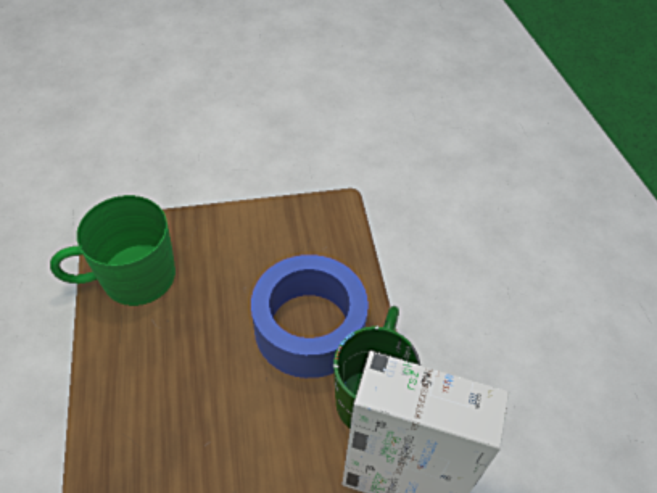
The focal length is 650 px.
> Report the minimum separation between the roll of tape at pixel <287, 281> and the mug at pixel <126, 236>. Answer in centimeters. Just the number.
9
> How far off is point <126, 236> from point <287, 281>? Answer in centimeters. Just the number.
19
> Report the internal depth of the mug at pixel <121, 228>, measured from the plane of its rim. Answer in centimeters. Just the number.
8
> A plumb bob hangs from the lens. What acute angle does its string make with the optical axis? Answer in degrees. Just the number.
37
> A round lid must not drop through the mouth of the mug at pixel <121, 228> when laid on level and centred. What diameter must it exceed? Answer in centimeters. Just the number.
8
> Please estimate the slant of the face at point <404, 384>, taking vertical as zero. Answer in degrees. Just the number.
90
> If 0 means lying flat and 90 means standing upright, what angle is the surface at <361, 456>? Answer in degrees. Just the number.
90
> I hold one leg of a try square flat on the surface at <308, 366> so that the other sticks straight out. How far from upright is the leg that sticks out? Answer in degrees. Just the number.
90
